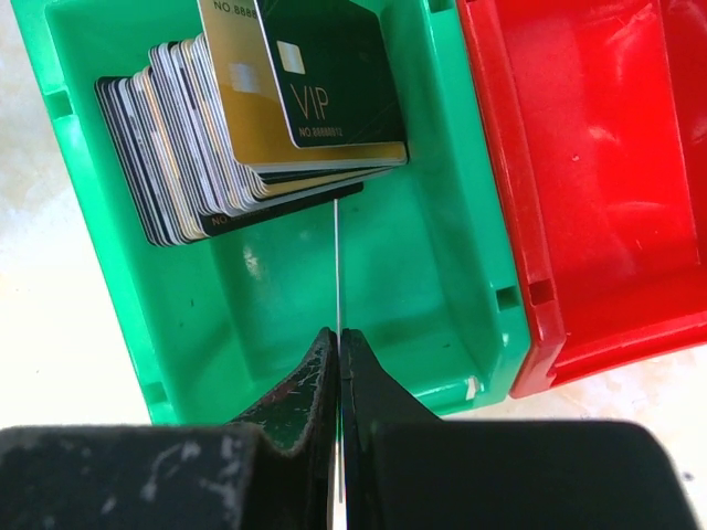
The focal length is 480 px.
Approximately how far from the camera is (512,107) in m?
0.126

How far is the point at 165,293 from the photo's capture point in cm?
16.8

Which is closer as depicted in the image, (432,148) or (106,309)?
(432,148)

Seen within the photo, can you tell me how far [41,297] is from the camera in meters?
0.218

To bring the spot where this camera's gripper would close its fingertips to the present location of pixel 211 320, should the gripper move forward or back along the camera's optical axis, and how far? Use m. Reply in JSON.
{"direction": "forward", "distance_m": 0.049}

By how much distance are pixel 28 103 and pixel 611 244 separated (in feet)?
0.871

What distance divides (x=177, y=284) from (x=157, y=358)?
0.031m

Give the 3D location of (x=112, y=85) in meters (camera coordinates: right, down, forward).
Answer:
(-0.071, -0.053, 0.139)

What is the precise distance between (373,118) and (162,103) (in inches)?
2.74

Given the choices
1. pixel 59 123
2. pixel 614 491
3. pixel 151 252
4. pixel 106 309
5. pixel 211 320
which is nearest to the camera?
pixel 614 491

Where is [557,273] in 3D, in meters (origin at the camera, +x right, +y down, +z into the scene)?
(0.092, 0.004, 0.215)

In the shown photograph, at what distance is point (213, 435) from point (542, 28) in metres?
0.222

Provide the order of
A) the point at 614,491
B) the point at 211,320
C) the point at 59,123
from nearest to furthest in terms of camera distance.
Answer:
the point at 614,491
the point at 59,123
the point at 211,320

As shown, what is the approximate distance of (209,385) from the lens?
7.23 inches

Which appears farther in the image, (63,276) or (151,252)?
(63,276)

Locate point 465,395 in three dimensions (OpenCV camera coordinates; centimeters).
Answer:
(4.2, 4.9, 17.8)

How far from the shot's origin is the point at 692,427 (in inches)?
9.08

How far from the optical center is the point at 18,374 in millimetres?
223

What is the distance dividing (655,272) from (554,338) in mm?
106

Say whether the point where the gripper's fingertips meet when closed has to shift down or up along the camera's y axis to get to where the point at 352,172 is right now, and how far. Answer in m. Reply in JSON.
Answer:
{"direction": "up", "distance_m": 0.054}

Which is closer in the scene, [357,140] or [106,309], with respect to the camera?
[357,140]

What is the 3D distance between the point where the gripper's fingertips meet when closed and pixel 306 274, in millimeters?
71

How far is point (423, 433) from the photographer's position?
33mm

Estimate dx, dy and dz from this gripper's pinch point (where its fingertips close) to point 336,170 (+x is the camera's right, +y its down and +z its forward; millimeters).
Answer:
(-2, -53, 12)

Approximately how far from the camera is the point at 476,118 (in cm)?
12.9

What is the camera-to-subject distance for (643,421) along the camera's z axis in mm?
230

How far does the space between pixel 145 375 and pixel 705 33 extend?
228mm
